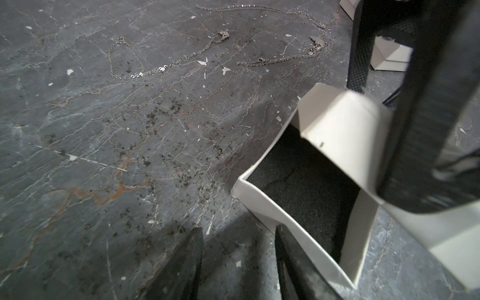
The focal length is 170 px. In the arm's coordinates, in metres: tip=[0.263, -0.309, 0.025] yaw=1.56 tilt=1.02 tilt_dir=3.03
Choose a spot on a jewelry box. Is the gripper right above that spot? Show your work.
Jewelry box: pixel (338, 134)
Spot straight below the gripper: (236, 239)
Error right in the picture ≈ 0.030 m
Error up in the picture ≈ 0.029 m
Picture right, in the arm's axes = (cos(yaw), sin(yaw)) = (cos(1.56), sin(1.56)) = (0.011, 1.000)
Picture up, in the arm's axes = (-sin(yaw), cos(yaw)) = (-1.000, 0.011)
Move = error right × picture right + error up × picture up = 0.030 × (0.011, 1.000) + 0.029 × (-1.000, 0.011) = (-0.029, 0.030) m
Goal = tip + move = (0.263, -0.309) + (-0.029, 0.030) = (0.234, -0.279) m
Length of the move = √((-0.029)² + 0.030²) = 0.042 m
Lined up (within 0.02 m)? 0.042 ≥ 0.02, so no
